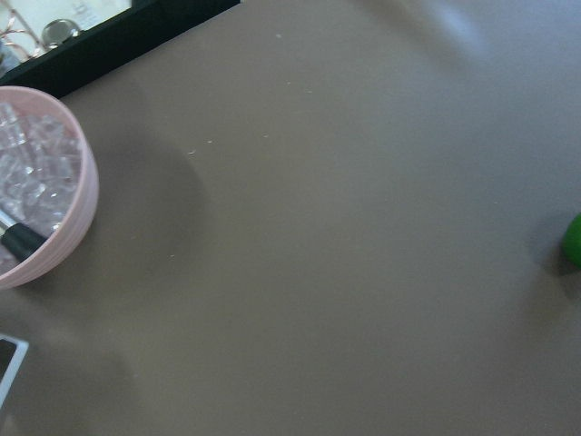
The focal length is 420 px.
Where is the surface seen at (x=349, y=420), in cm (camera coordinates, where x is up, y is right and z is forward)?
(-18.0, 5.3, 38.1)

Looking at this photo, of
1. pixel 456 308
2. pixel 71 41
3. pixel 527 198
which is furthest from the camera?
pixel 71 41

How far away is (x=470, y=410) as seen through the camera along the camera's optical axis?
379mm

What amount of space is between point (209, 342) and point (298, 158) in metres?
0.216

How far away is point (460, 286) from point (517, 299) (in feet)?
0.180

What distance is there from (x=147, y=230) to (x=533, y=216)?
1.327ft

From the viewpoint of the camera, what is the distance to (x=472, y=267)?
422mm

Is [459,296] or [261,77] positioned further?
[261,77]

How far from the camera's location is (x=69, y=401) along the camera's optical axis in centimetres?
39.6

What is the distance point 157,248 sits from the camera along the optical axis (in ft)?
1.454

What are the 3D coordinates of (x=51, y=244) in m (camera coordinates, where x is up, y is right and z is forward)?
(-0.021, -0.205, 0.360)

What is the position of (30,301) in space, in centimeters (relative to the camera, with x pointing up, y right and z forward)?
(-8.2, -26.6, 43.0)

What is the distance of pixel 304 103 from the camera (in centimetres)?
49.5

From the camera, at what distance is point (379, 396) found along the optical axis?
38.7 centimetres

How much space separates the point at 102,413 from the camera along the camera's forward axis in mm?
391

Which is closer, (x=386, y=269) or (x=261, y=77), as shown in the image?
(x=386, y=269)

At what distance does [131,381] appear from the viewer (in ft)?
1.312

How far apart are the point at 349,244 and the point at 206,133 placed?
8.20 inches

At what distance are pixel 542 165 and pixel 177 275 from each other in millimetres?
406

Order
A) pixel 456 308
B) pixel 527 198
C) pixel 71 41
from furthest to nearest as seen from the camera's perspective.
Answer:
pixel 71 41 → pixel 527 198 → pixel 456 308

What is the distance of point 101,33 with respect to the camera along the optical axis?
49.3 centimetres

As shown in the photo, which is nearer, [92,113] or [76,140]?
[76,140]

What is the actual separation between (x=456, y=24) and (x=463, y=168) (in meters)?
0.199
